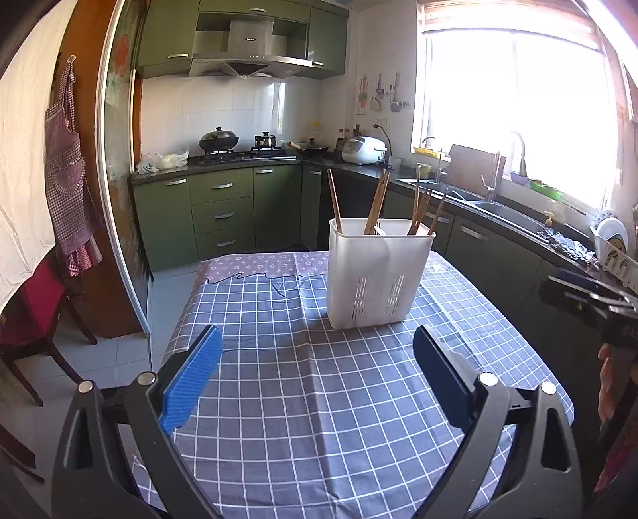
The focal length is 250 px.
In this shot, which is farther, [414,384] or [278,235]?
[278,235]

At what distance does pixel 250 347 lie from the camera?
0.33m

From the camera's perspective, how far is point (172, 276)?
1.68m

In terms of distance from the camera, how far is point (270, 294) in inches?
17.34

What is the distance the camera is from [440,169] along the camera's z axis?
1.35 meters

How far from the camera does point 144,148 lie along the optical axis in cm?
151.9

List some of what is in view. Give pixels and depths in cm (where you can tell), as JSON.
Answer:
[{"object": "blue checked tablecloth", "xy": [303, 419], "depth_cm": 23.6}, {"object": "white slotted utensil holder", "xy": [379, 280], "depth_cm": 33.2}, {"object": "red chair", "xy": [36, 304]}]

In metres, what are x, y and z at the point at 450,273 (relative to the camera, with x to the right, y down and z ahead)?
(0.328, 0.029, 0.541)

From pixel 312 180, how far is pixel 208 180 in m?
0.75

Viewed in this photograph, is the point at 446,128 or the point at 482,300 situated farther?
the point at 446,128

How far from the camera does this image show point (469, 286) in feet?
1.61

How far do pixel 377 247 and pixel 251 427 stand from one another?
0.26 metres

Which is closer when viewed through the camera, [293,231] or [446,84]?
[446,84]

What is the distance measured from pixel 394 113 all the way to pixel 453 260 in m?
1.31

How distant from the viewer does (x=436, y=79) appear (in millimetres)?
1274

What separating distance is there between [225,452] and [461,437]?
270 mm

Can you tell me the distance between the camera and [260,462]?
0.18 m

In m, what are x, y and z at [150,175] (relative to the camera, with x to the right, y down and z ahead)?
(-1.089, -0.562, 1.271)
